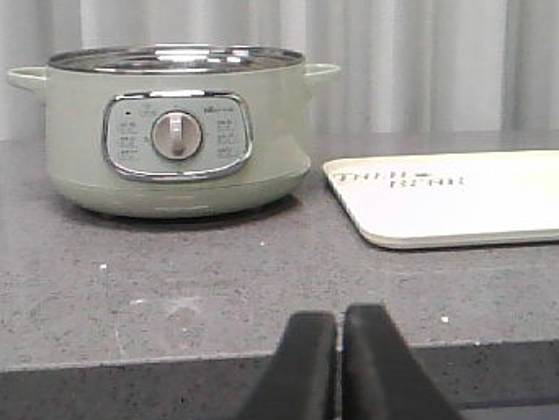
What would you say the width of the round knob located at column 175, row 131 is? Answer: Roughly 3.8 centimeters
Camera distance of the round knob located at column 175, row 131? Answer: Roughly 63.8 centimeters
